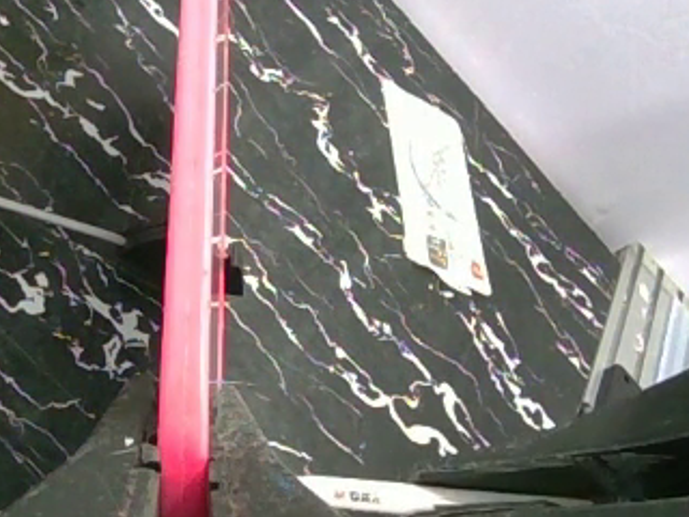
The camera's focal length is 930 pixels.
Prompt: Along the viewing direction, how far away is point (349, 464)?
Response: I'd say 0.51 metres.

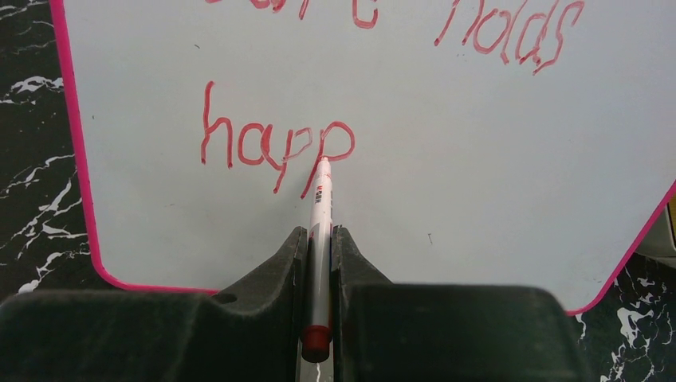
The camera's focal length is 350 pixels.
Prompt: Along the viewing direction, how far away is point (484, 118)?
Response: I'd say 0.22 metres.

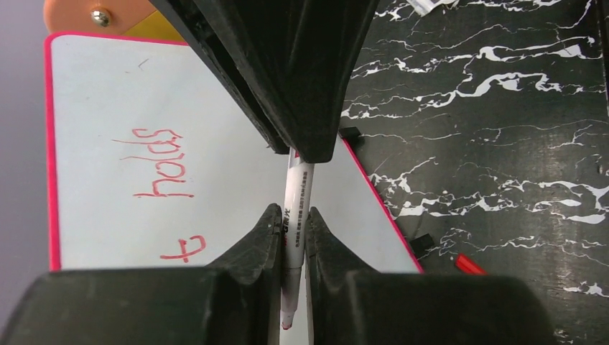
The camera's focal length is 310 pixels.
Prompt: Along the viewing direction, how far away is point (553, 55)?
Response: I'd say 0.33 metres.

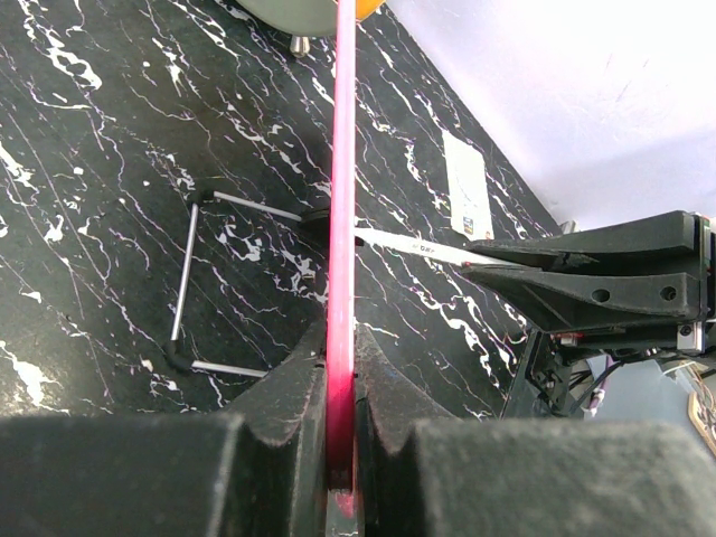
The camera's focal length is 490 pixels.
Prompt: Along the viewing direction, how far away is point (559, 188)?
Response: I'd say 0.83 metres.

